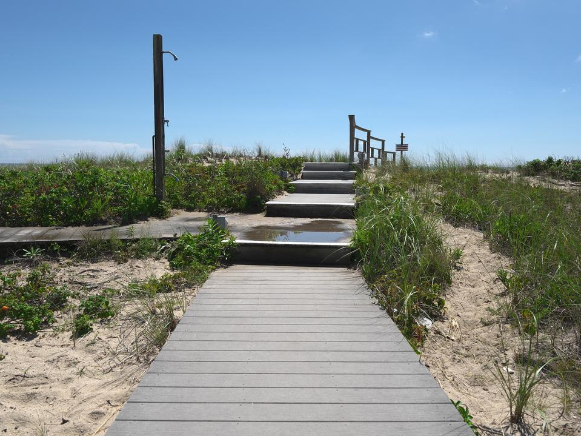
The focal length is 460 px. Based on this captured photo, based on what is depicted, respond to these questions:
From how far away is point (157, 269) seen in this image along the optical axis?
15.9 feet

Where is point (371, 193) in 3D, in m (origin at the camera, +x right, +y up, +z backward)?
(1.19, 0.36, -6.73)

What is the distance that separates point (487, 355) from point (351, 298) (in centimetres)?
115

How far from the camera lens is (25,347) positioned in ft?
10.8

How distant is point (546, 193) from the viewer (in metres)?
7.10

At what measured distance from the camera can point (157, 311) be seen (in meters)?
3.81

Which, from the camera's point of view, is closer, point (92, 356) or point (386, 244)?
point (92, 356)

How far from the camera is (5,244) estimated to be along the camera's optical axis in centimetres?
535

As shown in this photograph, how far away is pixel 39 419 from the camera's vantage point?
7.99 feet

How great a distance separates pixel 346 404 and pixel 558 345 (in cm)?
179

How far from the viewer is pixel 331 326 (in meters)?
3.29

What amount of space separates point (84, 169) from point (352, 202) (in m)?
4.59

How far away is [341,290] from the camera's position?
417 centimetres

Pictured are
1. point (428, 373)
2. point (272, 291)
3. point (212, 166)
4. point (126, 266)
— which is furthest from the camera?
point (212, 166)

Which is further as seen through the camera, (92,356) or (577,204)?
(577,204)

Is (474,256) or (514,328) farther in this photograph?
(474,256)

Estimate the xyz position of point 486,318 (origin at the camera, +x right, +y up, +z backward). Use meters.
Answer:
(1.64, -0.84, -3.83)

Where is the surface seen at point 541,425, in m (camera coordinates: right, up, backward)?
(1.32, -1.09, -2.39)

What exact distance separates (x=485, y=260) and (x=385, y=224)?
1.25m

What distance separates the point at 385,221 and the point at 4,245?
4403mm

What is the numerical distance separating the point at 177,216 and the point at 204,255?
8.62 ft

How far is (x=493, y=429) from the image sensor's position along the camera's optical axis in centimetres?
238

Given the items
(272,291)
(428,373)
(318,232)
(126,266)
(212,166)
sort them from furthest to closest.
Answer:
(212,166), (318,232), (126,266), (272,291), (428,373)
